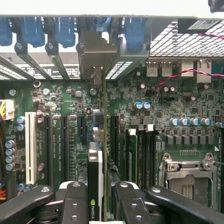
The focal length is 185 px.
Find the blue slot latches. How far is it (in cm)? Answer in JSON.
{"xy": [34, 29], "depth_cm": 10.7}
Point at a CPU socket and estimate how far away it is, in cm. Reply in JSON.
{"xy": [186, 172], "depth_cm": 22.9}
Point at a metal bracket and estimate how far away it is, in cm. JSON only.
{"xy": [94, 59], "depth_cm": 13.1}
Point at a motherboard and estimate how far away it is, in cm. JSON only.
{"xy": [172, 107], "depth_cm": 23.2}
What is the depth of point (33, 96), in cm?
22.8
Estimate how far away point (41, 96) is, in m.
0.229
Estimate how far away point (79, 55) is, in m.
0.126
